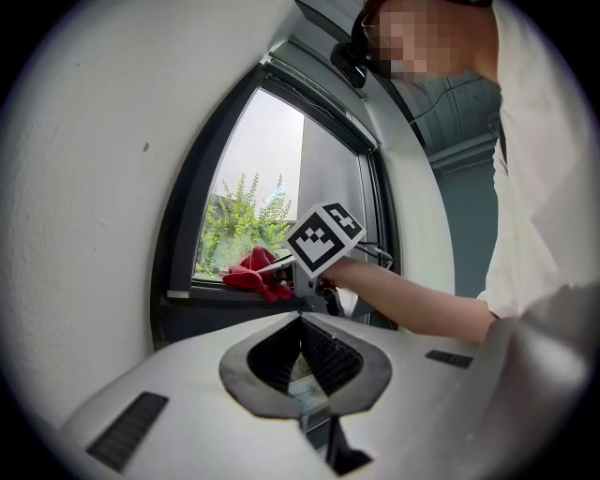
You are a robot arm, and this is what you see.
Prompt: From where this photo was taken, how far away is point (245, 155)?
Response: 0.372 m.

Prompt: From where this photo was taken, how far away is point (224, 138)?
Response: 0.224 m.

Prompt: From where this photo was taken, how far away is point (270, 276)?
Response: 0.230 m.

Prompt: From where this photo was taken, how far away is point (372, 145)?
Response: 0.671 m.

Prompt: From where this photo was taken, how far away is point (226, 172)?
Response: 0.332 m.

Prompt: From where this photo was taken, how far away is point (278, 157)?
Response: 0.454 m.

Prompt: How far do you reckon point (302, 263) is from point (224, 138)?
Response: 0.283 m.

